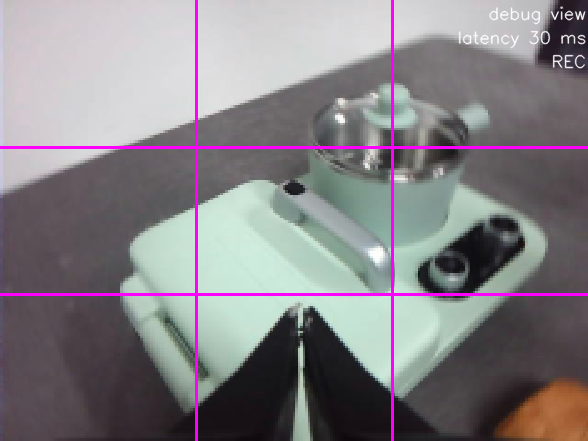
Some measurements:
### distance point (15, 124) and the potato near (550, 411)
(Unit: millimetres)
681 mm.

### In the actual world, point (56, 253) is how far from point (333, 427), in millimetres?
531 mm.

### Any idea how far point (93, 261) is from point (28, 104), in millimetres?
250 mm.

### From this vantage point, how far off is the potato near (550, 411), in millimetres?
297 mm.

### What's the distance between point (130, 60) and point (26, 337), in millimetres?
410 mm.

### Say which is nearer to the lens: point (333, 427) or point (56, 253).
Point (333, 427).

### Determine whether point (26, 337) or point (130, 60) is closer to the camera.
Point (26, 337).

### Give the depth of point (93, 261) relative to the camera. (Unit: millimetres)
495 mm.

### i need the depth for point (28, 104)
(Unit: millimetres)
566 mm.

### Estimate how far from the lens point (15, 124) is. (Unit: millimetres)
568 mm.

